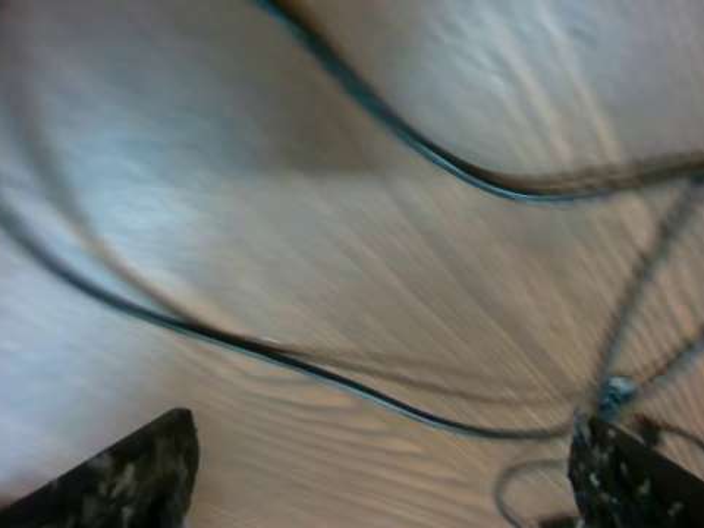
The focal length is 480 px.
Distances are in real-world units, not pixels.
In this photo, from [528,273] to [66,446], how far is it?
0.793 ft

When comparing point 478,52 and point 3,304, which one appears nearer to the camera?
point 478,52

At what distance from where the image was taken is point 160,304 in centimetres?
20.0

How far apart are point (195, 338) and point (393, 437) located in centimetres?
12.2

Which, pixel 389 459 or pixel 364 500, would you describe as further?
pixel 364 500

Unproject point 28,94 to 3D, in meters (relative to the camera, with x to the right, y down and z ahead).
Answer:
(-0.097, -0.051, 0.149)

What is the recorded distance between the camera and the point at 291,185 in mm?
171

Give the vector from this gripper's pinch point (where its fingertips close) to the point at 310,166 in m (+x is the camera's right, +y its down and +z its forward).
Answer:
(-0.020, -0.068, 0.072)

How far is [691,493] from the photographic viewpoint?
5.9 centimetres

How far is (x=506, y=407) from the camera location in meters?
0.253

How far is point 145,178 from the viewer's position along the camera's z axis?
0.166 meters

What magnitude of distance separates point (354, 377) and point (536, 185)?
123mm

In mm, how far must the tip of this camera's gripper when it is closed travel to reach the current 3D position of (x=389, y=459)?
198

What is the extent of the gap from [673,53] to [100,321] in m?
0.235

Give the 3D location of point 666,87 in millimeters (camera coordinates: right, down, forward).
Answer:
(107, -60, 154)

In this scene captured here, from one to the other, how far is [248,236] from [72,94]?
0.070m

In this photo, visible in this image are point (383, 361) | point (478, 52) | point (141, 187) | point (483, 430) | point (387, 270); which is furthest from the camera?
point (483, 430)

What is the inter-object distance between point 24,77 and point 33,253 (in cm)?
6.6

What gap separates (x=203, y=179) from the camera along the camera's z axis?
0.550 feet

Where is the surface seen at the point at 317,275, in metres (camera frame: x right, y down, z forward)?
(-0.013, 0.004, 0.194)

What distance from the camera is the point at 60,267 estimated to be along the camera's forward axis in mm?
187

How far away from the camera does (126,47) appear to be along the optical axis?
0.142m

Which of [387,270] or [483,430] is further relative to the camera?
[483,430]

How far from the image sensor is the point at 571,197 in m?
0.178

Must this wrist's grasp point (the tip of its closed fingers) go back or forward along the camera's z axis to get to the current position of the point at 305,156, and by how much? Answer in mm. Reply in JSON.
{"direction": "forward", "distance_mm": 69}

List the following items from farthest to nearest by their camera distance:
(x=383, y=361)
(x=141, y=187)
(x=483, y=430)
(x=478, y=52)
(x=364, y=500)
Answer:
(x=364, y=500) → (x=483, y=430) → (x=383, y=361) → (x=141, y=187) → (x=478, y=52)

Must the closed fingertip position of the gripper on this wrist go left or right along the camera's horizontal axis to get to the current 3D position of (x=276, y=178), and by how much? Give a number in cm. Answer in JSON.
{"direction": "left", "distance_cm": 3.2}
